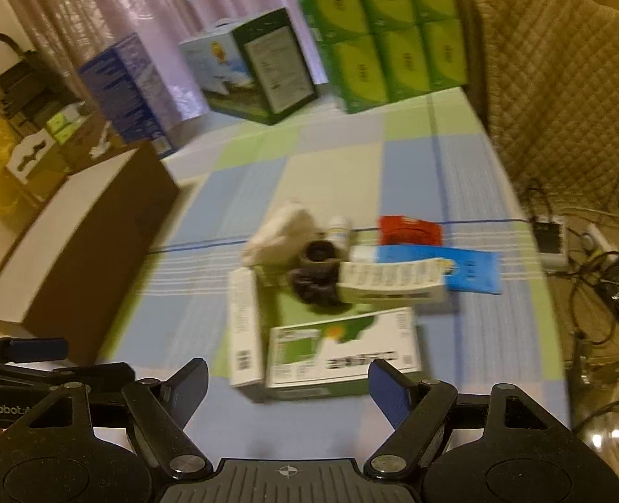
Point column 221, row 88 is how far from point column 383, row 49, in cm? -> 33 centimetres.
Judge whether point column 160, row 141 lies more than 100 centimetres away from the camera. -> No.
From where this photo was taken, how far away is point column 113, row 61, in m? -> 0.48 metres.
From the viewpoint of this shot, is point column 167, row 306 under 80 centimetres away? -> Yes.
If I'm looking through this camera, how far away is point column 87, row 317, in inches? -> 13 inches.
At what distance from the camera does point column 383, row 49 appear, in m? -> 0.46 metres.
